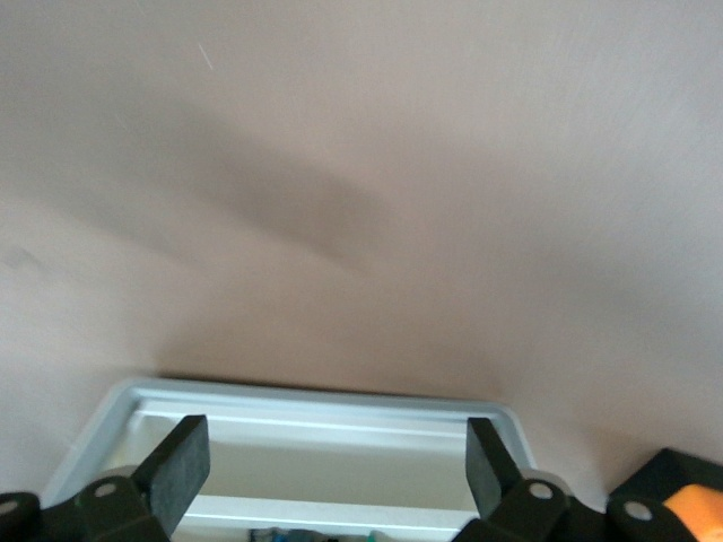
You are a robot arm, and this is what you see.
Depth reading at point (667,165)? 8.9 inches
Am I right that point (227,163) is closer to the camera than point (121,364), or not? Yep
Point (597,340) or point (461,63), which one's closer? Point (461,63)
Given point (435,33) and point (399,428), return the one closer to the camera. Point (435,33)
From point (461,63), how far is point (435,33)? 0.7 inches
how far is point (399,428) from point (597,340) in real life 5.8 inches
